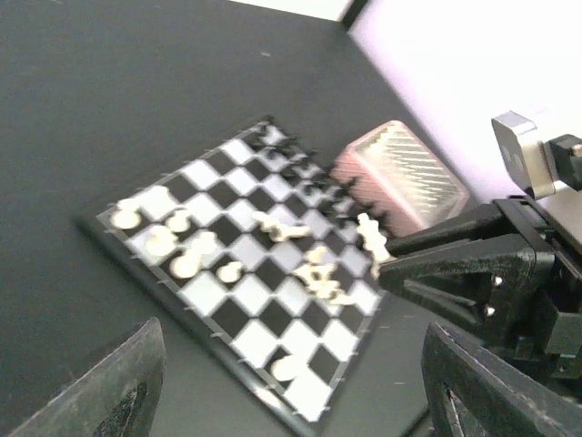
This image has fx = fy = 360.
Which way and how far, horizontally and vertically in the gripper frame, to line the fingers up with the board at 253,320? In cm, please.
Aligning the claw with the board at 253,320 in the gripper's own frame takes 3.9 cm to the left and 14.9 cm down.
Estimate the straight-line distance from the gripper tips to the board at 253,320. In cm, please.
It measures 23.6 cm.
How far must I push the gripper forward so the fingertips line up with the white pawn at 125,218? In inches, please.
It's 8.2 in.
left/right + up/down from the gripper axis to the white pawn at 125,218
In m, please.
To line the gripper up with the white pawn at 125,218 in its own frame, it should move 0.150 m to the left and 0.061 m down.
